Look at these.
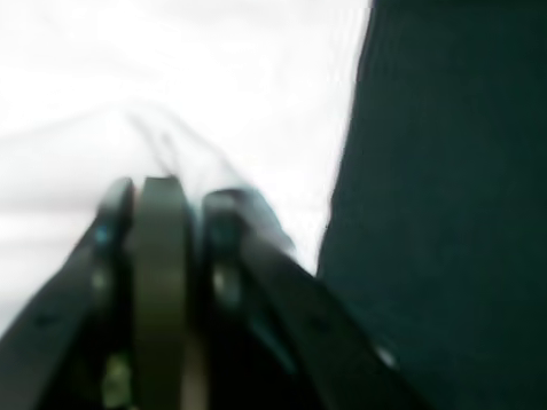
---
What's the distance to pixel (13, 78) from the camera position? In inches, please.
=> I'd estimate 8.8 inches.
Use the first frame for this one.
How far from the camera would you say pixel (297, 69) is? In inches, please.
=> 8.8 inches from the camera.
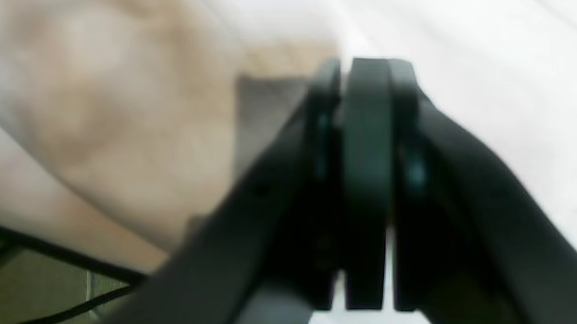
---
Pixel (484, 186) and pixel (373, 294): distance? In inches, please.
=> About 1.1 inches, straight-line.
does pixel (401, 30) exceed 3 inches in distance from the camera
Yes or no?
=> yes
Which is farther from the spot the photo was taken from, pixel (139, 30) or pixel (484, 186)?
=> Pixel (139, 30), it's more distant.
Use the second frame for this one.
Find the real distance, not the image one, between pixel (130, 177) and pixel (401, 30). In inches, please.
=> They're about 3.3 inches apart.
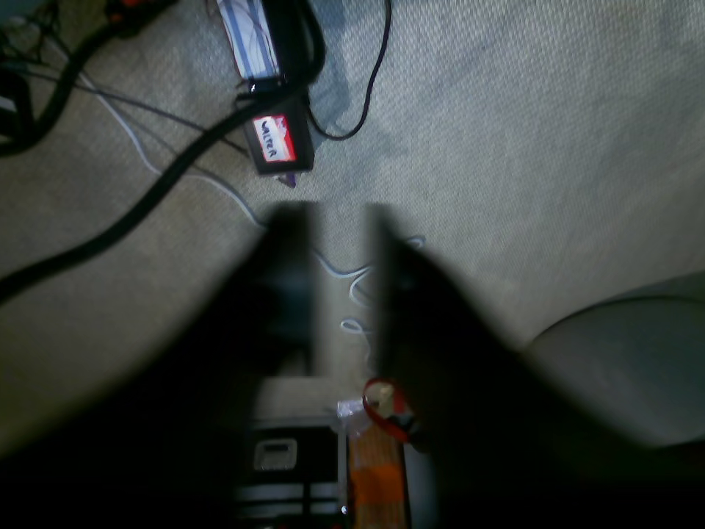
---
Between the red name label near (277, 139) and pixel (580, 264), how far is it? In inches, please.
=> I'd say 27.1 inches.
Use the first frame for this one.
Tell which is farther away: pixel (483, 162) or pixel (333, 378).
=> That's pixel (483, 162).
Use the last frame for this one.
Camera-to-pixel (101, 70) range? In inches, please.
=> Maybe 20.7 inches.
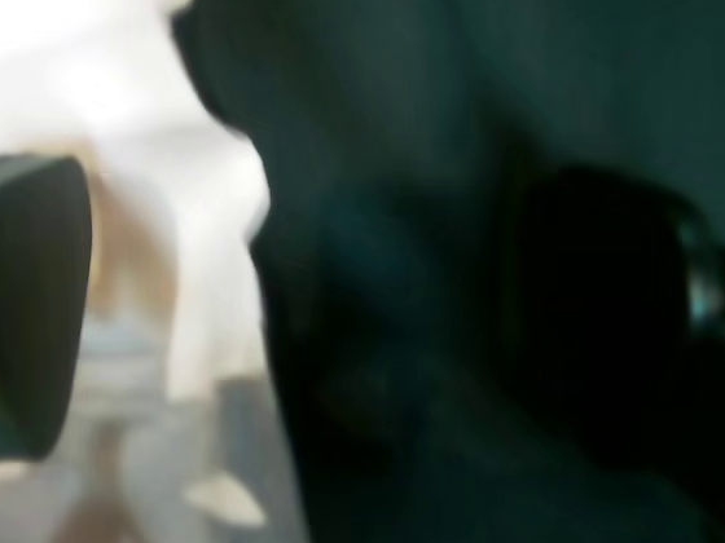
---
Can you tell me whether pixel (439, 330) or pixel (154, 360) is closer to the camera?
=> Pixel (154, 360) is closer.
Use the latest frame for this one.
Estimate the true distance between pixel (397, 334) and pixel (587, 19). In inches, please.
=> Close to 2.9 inches.
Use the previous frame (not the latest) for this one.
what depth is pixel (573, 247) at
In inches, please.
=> 33.0 inches from the camera.
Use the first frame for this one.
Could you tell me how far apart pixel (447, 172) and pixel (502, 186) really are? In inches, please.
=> Estimated: 0.7 inches.
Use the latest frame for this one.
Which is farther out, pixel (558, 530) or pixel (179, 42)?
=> Pixel (558, 530) is further.
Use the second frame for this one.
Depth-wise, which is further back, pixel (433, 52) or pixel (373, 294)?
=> Pixel (433, 52) is farther.
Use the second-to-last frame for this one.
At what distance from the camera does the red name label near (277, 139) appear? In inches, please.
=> The camera is 22.0 inches from the red name label near (277, 139).
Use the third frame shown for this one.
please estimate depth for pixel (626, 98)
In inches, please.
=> Somewhere near 24.1 inches.
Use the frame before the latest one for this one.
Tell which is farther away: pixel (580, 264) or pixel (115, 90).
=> Pixel (580, 264) is the farther one.
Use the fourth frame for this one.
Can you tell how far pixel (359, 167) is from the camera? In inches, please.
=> 5.7 inches.
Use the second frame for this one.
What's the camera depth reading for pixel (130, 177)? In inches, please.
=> It's about 6.6 inches away.
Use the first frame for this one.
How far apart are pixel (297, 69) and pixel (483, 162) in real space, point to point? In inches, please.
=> My estimate is 2.7 inches.
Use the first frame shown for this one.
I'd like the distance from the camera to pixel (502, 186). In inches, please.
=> It's roughly 8.8 inches from the lens.
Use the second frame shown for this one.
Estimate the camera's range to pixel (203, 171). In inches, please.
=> It's about 6.6 inches away.
